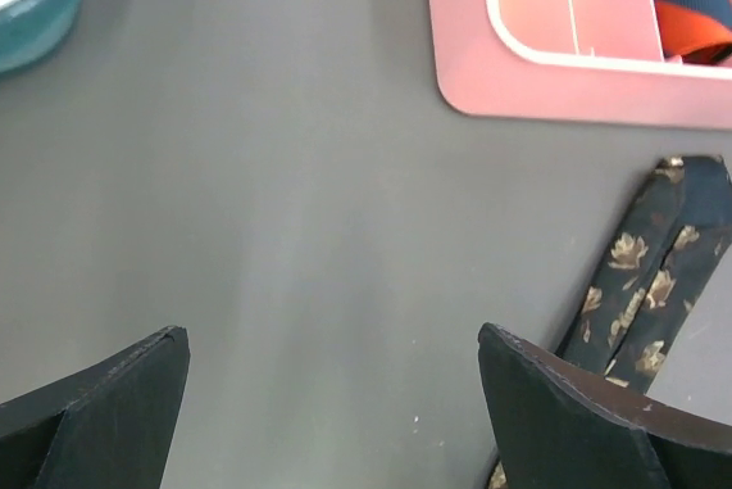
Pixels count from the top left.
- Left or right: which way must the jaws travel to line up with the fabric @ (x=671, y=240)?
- Right
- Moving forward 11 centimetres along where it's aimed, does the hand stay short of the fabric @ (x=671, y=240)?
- Yes
